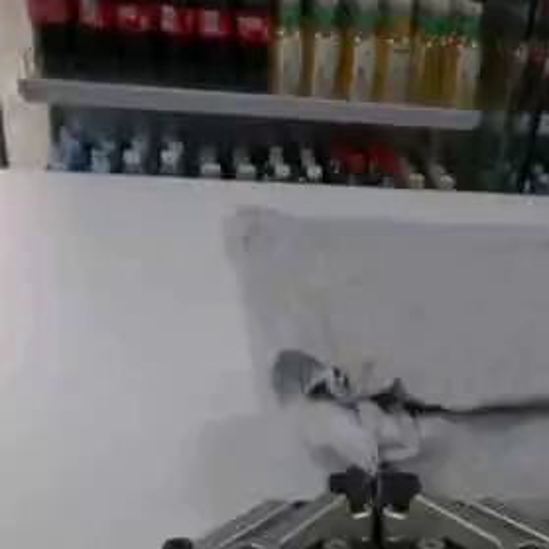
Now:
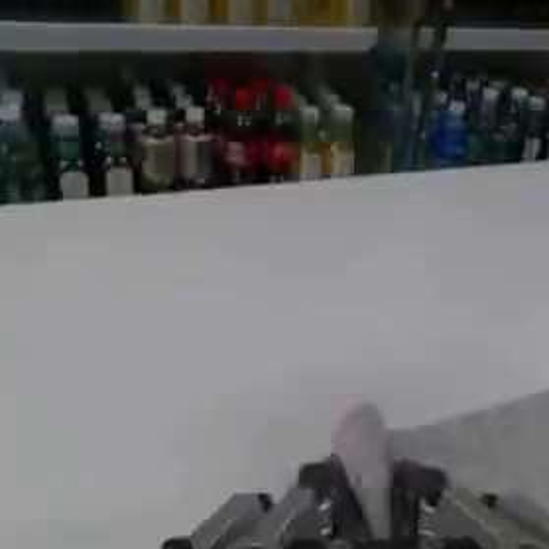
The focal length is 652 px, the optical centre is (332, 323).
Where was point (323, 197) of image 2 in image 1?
[325, 195]
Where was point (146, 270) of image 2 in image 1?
[180, 213]
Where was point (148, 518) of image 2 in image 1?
[117, 303]
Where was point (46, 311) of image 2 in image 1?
[111, 222]
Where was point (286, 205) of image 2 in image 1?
[294, 195]
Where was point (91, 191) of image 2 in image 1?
hidden
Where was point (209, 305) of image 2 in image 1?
[208, 233]
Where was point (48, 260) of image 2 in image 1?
[124, 202]
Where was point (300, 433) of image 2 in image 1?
[222, 290]
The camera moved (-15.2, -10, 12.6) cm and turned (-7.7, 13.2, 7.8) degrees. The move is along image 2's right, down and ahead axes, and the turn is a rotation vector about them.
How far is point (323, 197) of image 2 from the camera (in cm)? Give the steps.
In image 1: (325, 195)
Lens distortion: small
With the camera's turn undone = (325, 195) rotated by (7.7, -13.2, -7.8) degrees = (144, 108)
Disparity in x = 144 - 323 = -179 px
Pixels from centre = 144 - 332 = -188 px
Depth = (focal length * move right - pixels from centre * move ahead) / disparity = (652 * (-15.2) - (-188) * 12.6) / (-179) = (-9910.4 - (-2368.8)) / (-179) = -7541.6 / (-179) = 42.1 cm
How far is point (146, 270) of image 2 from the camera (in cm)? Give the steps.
In image 1: (180, 213)
Lens distortion: small
With the camera's turn undone = (180, 213) rotated by (7.7, -13.2, -7.8) degrees = (-21, 141)
Disparity in x = -21 - 146 = -167 px
Pixels from centre = -21 - 332 = -353 px
Depth = (focal length * move right - pixels from centre * move ahead) / disparity = (652 * (-15.2) - (-353) * 12.6) / (-167) = (-9910.4 - (-4447.8)) / (-167) = -5462.6 / (-167) = 32.7 cm
